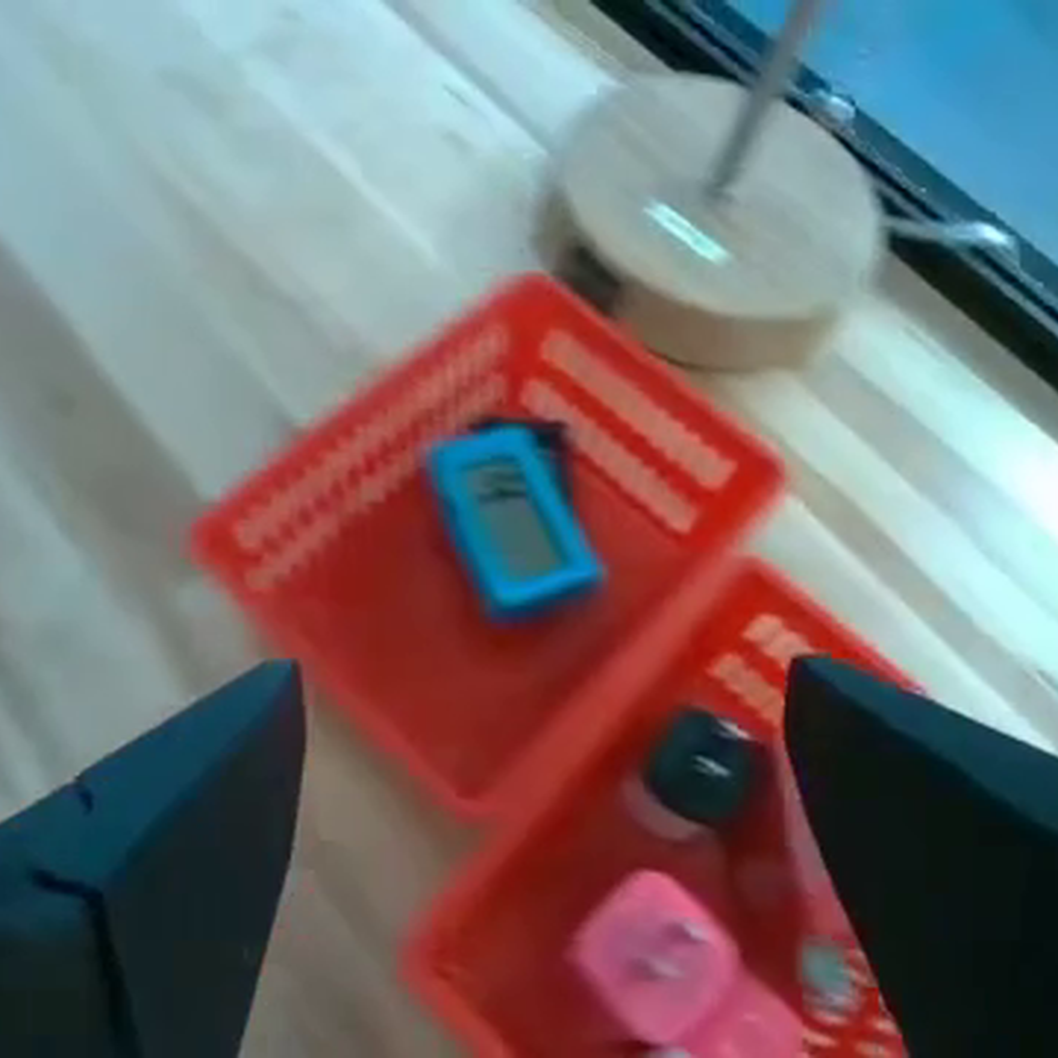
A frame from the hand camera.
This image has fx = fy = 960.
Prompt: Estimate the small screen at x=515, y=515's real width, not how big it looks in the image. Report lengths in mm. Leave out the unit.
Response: 39

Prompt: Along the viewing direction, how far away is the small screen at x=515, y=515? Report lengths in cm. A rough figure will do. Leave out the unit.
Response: 30

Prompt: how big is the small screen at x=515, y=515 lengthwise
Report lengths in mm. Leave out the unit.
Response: 65

